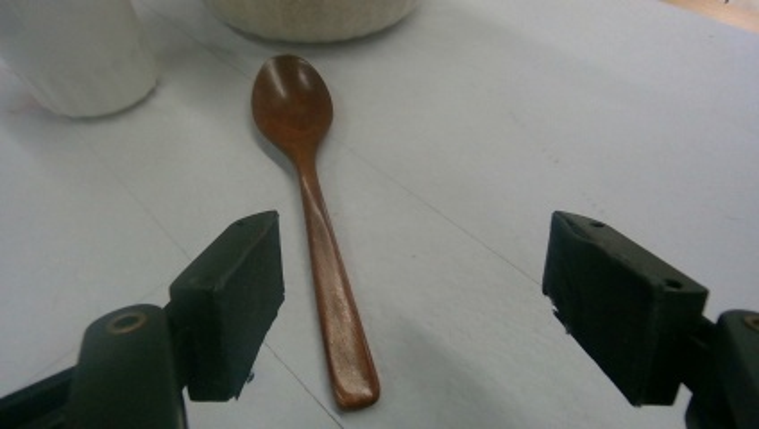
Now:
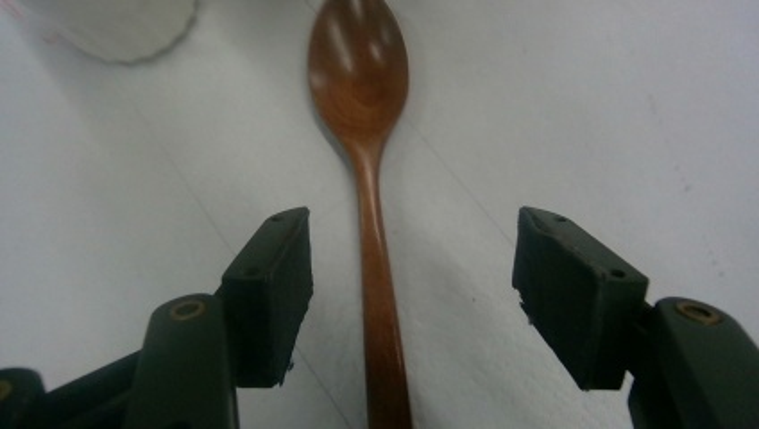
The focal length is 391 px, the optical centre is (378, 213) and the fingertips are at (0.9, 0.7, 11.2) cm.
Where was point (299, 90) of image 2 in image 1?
[245, 128]
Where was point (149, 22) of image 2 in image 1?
[118, 79]
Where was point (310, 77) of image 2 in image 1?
[253, 116]
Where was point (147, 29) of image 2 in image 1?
[115, 86]
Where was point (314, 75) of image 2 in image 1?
[257, 111]
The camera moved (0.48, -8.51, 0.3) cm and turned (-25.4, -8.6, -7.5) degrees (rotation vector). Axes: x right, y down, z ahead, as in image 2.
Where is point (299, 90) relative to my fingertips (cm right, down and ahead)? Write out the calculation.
Match in image 1: (245, 128)
Lens distortion: small
Without the rotation = (245, 128) rotated by (25.4, 8.6, 7.5) degrees = (312, -98)
Parallax in y = -98 − 90 = -188 px
Pixels from centre = -98 − 213 = -311 px
Depth = (focal length × move down − pixels from centre × move ahead) / parallax = (391 × (-8.51) − (-311) × 0.3) / (-188) = (-3327.41 − (-93.3)) / (-188) = -3234.11 / (-188) = 17.2 cm
Right of the camera = (x − centre x) × depth / focal length = (299 − 378) × 17.2 / 391 = -3.5 cm
Down from the camera = (y − centre y) × depth / focal length = (90 − 213) × 17.2 / 391 = -5.4 cm
Offset = (right, down, depth) − fingertips = (-3.5, -5.4, 17.2) − (0.9, 0.7, 11.2) = (-4.4, -6.1, 6.0) cm
Would closing now pinch that exact spot? no
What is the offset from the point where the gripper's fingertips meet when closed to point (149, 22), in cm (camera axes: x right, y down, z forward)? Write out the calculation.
Match in image 1: (118, 79)
Lens distortion: small
Without the rotation = (118, 79) rotated by (25.4, 8.6, 7.5) degrees = (165, -182)
Parallax in y = -182 − 22 = -204 px
Pixels from centre = -182 − 213 = -395 px
Depth = (focal length × move down − pixels from centre × move ahead) / parallax = (391 × (-8.51) − (-395) × 0.3) / (-204) = (-3327.41 − (-118.5)) / (-204) = -3208.91 / (-204) = 15.7 cm
Right of the camera ≈ -9.3 cm
Down from the camera ≈ -7.8 cm
Offset = (right, down, depth) − fingertips = (-9.3, -7.8, 15.7) − (0.9, 0.7, 11.2) = (-10.2, -8.5, 4.5) cm
Would closing now pinch that exact spot? no
